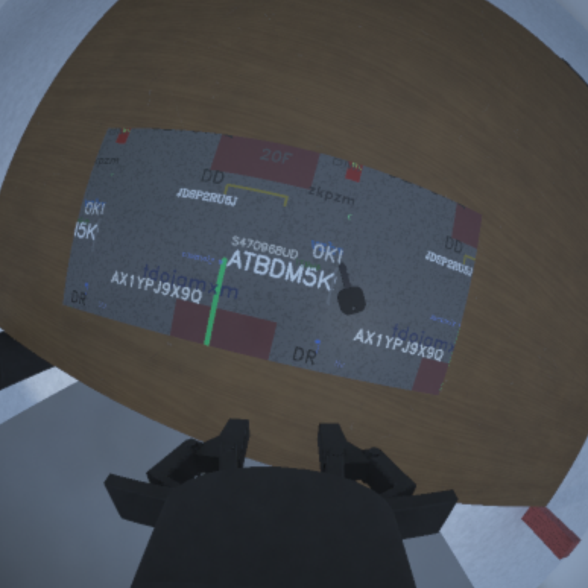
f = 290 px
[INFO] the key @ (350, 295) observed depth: 11.6 inches.
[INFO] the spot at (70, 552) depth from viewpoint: 8.8 inches.
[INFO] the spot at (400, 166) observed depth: 11.7 inches.
